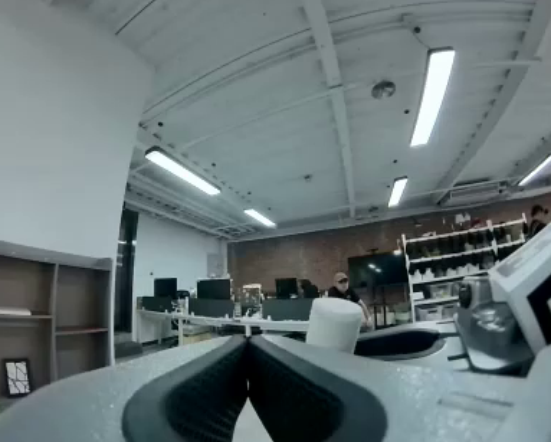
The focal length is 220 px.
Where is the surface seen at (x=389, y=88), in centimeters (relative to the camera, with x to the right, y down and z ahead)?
(93.2, -105.9, 153.2)

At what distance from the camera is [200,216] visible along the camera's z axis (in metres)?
4.943

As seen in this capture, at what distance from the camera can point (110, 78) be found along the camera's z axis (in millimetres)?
1016

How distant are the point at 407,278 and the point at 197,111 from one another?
16.396ft

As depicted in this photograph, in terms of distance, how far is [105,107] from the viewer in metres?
0.990

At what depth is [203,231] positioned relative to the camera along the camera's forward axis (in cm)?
551.3

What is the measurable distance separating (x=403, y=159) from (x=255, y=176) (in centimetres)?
246.2

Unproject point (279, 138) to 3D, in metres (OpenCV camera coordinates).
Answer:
(0.068, -1.050, 2.702)

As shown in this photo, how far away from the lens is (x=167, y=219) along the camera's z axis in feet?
15.652

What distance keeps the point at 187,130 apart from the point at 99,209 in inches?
68.31

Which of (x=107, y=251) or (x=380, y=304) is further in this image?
(x=380, y=304)

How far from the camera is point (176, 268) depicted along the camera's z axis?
4718mm

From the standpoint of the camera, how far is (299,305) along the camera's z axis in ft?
8.123

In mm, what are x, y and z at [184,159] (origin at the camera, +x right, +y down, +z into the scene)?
(-1254, -885, 2822)

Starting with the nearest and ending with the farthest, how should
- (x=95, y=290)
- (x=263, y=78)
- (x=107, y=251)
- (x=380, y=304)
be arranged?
1. (x=95, y=290)
2. (x=107, y=251)
3. (x=263, y=78)
4. (x=380, y=304)

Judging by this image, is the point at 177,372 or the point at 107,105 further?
the point at 107,105

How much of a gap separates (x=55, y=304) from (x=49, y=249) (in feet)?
0.848

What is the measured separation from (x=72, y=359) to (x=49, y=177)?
85.2cm

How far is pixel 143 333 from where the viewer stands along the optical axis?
353.8cm

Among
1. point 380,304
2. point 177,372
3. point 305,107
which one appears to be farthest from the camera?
point 380,304

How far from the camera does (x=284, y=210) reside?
17.020ft

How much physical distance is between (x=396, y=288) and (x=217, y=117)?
4.862 meters

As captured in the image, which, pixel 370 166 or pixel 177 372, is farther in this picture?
pixel 370 166
